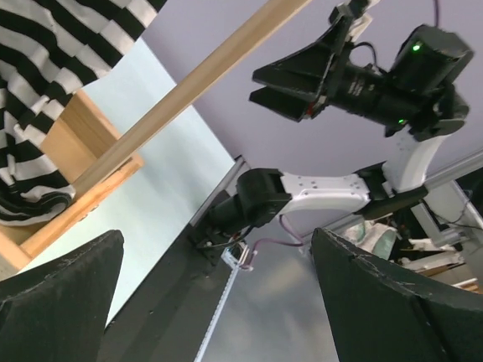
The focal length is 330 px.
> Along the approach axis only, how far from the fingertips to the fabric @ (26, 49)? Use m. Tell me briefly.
The gripper's remaining advance to be level with the fabric @ (26, 49) is 0.254 metres.
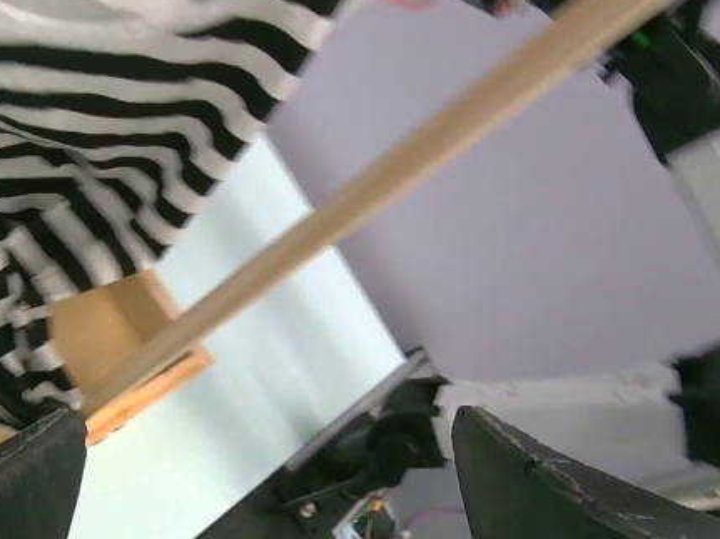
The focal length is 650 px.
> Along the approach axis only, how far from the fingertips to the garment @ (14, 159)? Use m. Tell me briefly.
The gripper's remaining advance to be level with the garment @ (14, 159) is 0.297 metres.
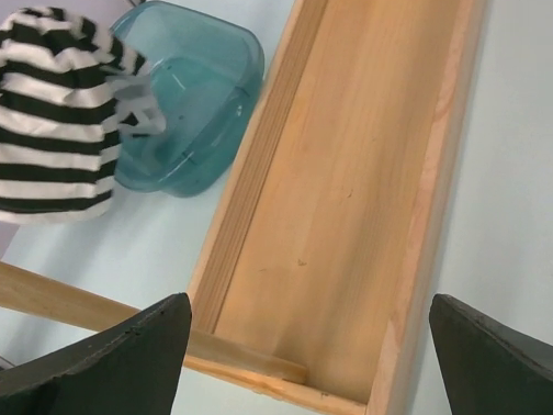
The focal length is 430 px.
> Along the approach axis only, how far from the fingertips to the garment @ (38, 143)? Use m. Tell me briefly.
The gripper's remaining advance to be level with the garment @ (38, 143) is 0.278 metres.
